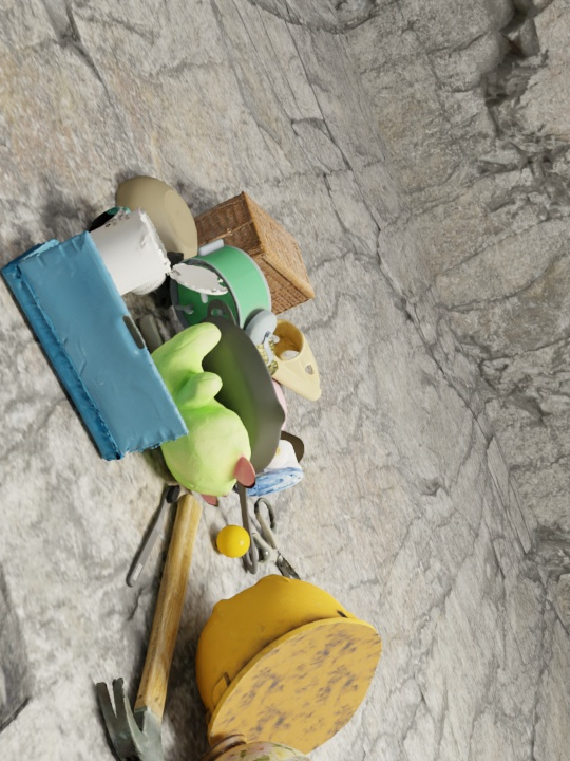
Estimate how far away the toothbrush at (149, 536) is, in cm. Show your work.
Edges: (175, 484), (128, 587)
Real size parallel to the image plane ≈ 12.2 cm
Size in the image = sqrt((175 - 128)^2 + (587 - 484)^2) = 113 px
Focal length ≈ 970 px
Depth = focal length * real size / size in the image = 970 * 12.2 / 113 = 104.7 cm
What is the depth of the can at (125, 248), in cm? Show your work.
Edges: (115, 215), (152, 291)
Real size parallel to the image plane ≈ 10.1 cm
Size in the image = sqrt((152 - 115)^2 + (291 - 215)^2) = 85 px
Depth = focal length * real size / size in the image = 970 * 10.1 / 85 = 115.3 cm
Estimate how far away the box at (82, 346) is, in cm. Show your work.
Edges: (41, 244), (144, 451)
Real size parallel to the image plane ≈ 23.7 cm
Size in the image = sqrt((144 - 41)^2 + (451 - 244)^2) = 231 px
Depth = focal length * real size / size in the image = 970 * 23.7 / 231 = 99.5 cm
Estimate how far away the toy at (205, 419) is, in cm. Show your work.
Edges: (170, 338), (216, 504)
Real size parallel to the image plane ≈ 19.5 cm
Size in the image = sqrt((216 - 170)^2 + (504 - 338)^2) = 172 px
Depth = focal length * real size / size in the image = 970 * 19.5 / 172 = 110.0 cm
